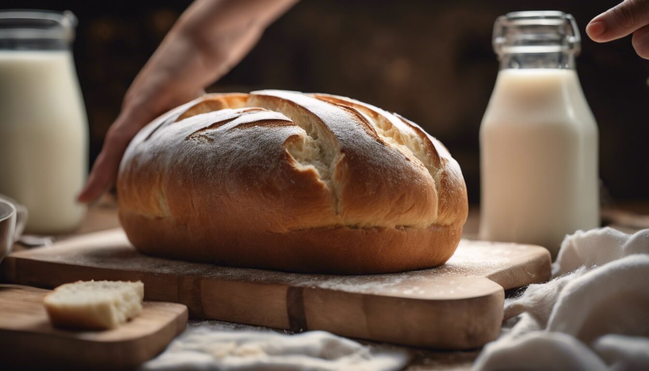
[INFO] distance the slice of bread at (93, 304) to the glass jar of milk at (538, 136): 41.3 cm
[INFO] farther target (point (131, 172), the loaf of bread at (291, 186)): point (131, 172)
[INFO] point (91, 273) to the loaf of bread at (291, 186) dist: 17.8 cm
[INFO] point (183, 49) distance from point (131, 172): 21.7 cm
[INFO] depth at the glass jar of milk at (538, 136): 85.9 cm
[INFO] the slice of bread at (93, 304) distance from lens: 63.6 cm
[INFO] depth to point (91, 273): 76.8 cm
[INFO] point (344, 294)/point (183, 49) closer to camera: point (344, 294)
